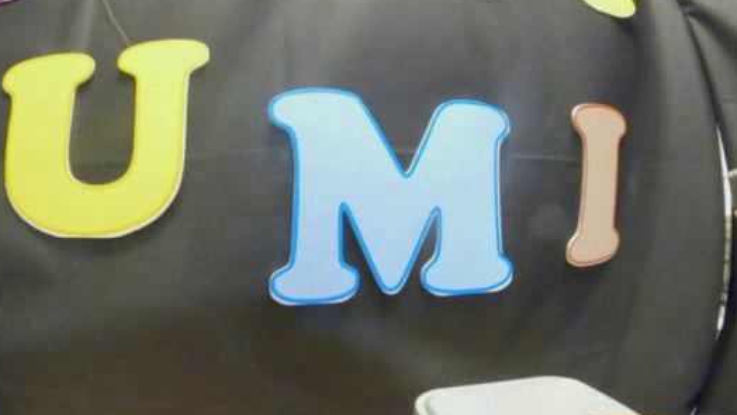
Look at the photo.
1. I want to know how far point <560, 99> is from point <182, 244>. In cm, please.
69.4
2. Which is further off, point <182, 244> or point <560, 99>?
point <560, 99>
3. What's the depth of point <23, 141> in this frame? In cm, please.
53.7
4. Out of point <141, 172> and point <381, 44>, which is closer in?
point <141, 172>
5. Point <381, 44> from point <356, 97>, distance? In cm, please.
11.7
6. point <253, 131> further than 120 cm from cam
Return a boolean.
False
7. Please tell me the depth of point <356, 97> as seen from the camera. In cm, please.
66.3
